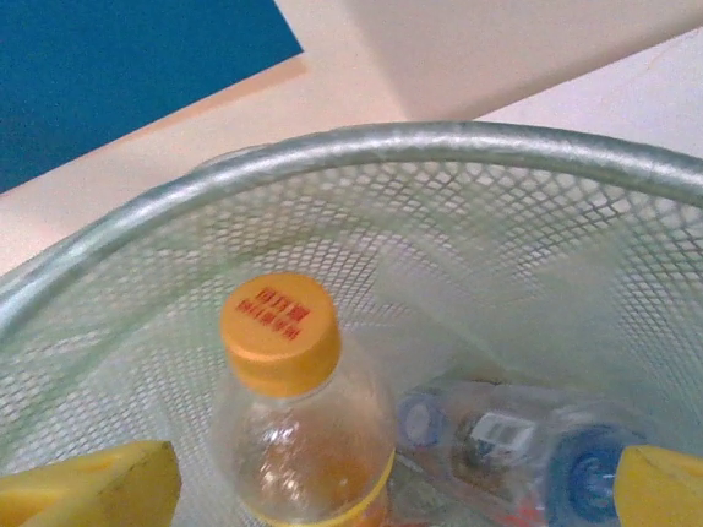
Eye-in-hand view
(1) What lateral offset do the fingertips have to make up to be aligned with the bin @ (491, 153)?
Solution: 18 millimeters to the right
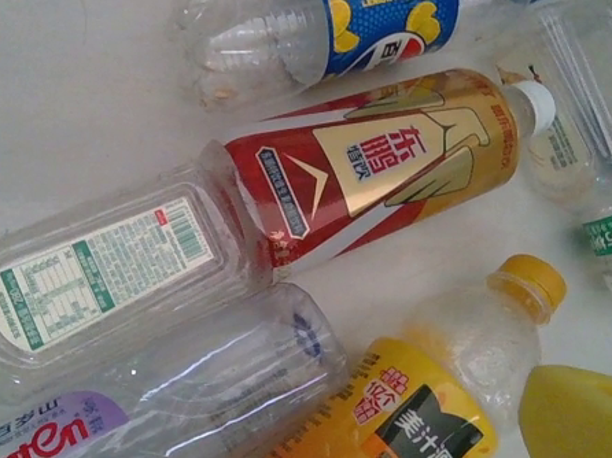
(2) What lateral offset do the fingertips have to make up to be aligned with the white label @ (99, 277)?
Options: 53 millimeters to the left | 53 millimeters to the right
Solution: 53 millimeters to the left
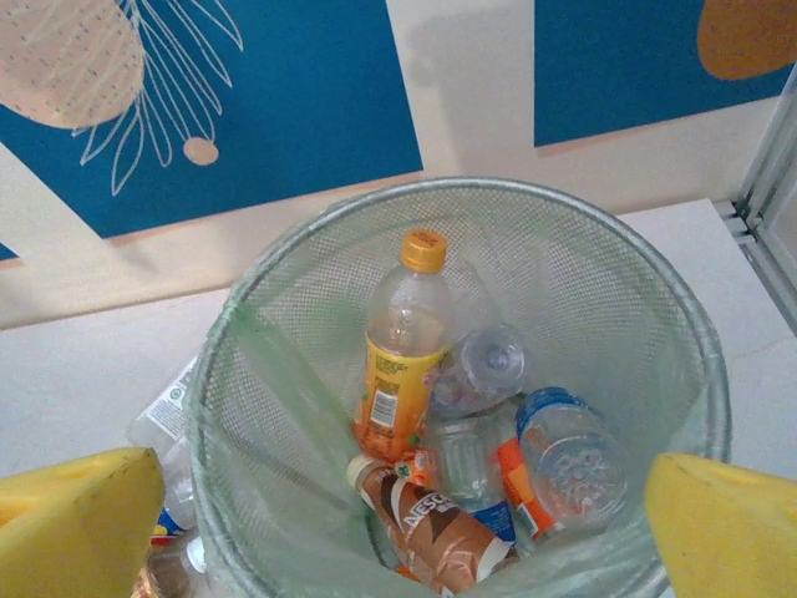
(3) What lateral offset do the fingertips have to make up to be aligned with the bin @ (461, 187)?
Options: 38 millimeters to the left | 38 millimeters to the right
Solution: 38 millimeters to the right
